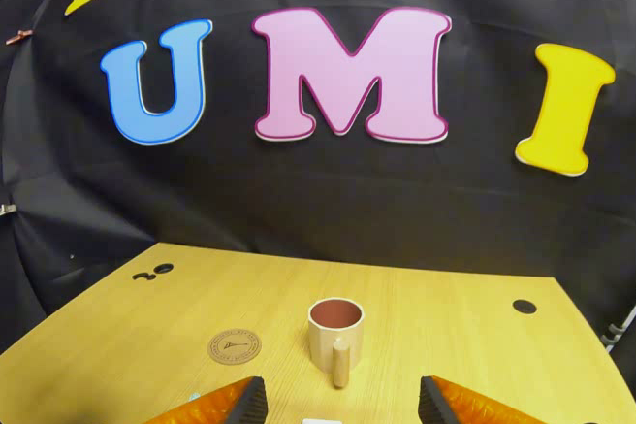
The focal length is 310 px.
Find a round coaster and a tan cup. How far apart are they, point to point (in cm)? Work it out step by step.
Round coaster: pixel (235, 346), depth ≈ 46.0 cm
Tan cup: pixel (337, 314), depth ≈ 44.7 cm
Offset in the image plane ≈ 18.1 cm
Depth offset = 46.0 - 44.7 = 1.3 cm
Total distance = sqrt(offset in the image plane^2 + depth offset^2) = sqrt(18.1^2 + 1.3^2) = 18.1 cm
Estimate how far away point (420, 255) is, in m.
0.681
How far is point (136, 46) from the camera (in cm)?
44.6
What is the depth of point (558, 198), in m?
0.531
